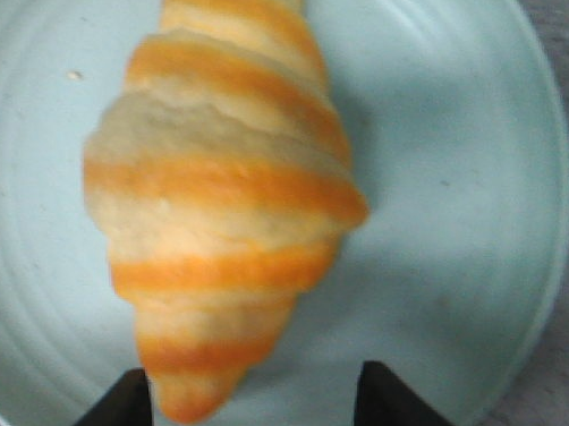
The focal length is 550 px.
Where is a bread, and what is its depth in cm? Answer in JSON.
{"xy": [223, 212], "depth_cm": 14.2}
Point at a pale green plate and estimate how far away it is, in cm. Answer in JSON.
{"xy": [460, 222], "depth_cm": 19.1}
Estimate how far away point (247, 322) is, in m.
0.154
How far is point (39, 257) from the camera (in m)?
0.183
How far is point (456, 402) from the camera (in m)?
0.174
